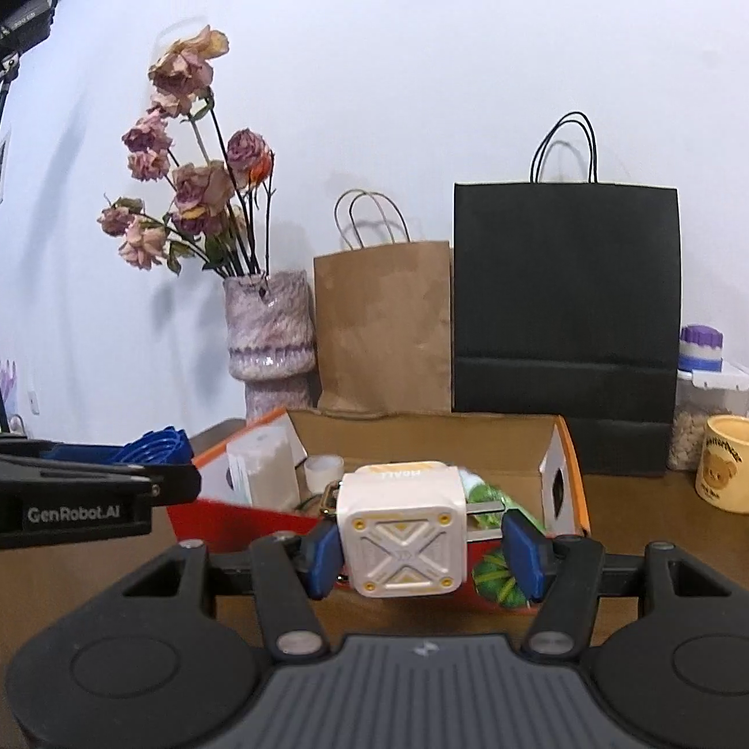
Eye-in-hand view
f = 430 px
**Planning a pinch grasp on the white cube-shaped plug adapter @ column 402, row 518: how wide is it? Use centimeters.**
about 3.8cm

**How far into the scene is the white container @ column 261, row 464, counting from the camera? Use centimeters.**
about 35.8cm

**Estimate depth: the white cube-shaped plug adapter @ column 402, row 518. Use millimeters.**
about 123mm

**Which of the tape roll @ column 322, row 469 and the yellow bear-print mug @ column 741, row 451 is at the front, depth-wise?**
the yellow bear-print mug

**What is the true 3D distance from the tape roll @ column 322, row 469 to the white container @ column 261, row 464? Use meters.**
about 0.111m

